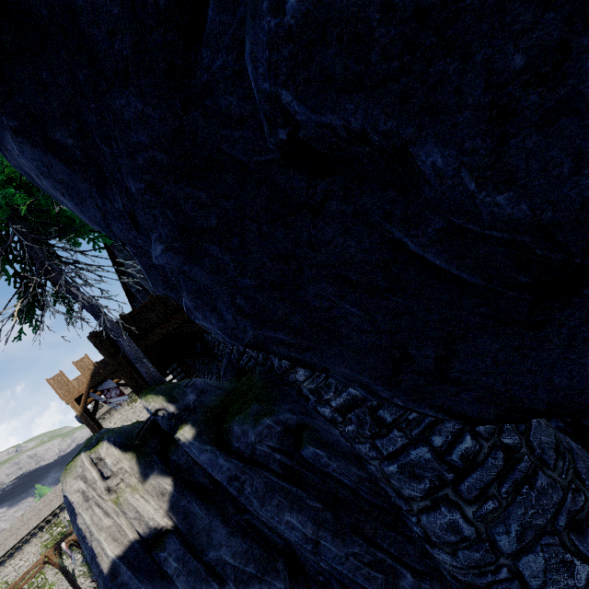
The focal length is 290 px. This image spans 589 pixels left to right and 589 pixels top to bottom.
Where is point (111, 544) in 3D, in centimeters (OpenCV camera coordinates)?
(-278, 380, 448)

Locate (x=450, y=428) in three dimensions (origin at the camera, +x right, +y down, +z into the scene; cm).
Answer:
(173, 148, 326)

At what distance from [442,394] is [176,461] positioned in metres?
4.91

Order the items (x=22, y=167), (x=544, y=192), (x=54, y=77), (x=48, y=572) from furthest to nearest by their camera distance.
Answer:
(x=48, y=572) → (x=22, y=167) → (x=54, y=77) → (x=544, y=192)

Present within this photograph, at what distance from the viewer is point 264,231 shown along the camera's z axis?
170 centimetres

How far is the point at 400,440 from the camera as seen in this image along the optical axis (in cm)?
342

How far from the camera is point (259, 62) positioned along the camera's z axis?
1.06 meters

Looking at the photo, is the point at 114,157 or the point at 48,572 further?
the point at 48,572

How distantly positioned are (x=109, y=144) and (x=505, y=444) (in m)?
4.46

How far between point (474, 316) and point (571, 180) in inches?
34.8

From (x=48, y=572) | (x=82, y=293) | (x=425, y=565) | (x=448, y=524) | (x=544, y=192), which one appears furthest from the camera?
(x=48, y=572)

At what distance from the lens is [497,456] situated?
122 inches

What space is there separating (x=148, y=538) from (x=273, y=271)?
17.3 ft

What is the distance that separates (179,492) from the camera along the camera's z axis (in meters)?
5.05

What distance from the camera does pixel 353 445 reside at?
4.14m

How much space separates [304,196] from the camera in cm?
150

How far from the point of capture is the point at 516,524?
290 centimetres

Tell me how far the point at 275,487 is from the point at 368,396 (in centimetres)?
254

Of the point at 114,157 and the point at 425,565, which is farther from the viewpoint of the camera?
the point at 425,565

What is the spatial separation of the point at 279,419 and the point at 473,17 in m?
4.99

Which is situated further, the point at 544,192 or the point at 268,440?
the point at 268,440

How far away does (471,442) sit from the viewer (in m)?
3.17

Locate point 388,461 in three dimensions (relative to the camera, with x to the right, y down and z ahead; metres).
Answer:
(1.14, 2.01, 3.55)
